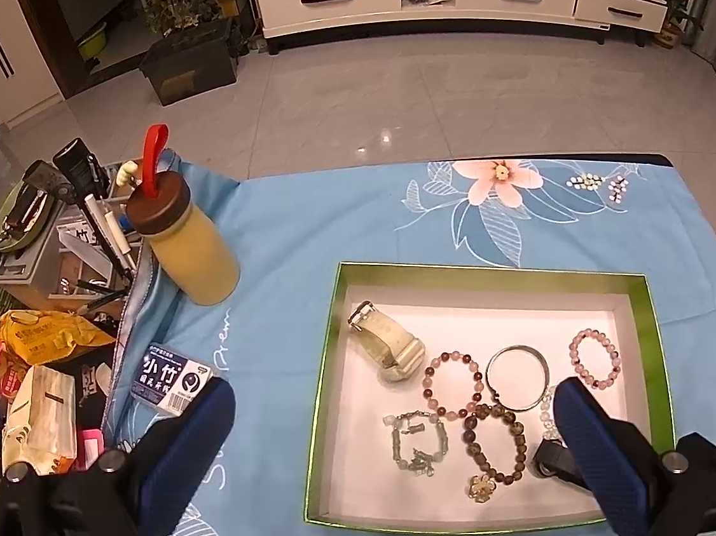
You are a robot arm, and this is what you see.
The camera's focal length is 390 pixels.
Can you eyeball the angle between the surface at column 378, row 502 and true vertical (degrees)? 90 deg.
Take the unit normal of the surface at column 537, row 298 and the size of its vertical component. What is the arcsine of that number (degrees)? 1 deg.
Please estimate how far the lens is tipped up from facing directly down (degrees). 32 deg.
